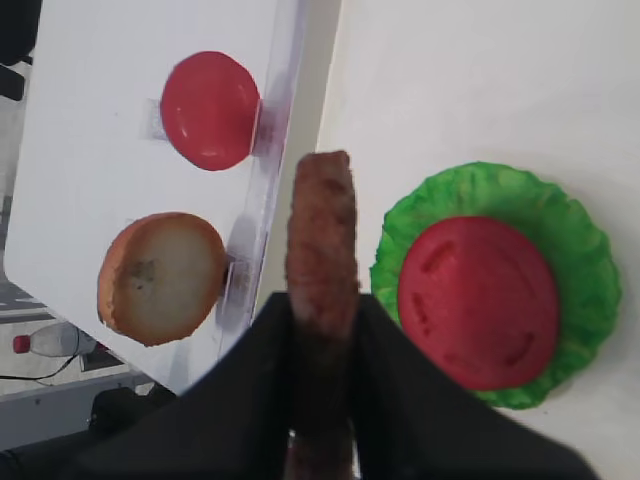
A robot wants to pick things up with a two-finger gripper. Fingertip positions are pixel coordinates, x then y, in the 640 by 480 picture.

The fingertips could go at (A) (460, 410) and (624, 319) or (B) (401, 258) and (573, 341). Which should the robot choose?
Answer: B

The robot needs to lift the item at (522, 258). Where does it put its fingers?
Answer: [[396, 270], [575, 329]]

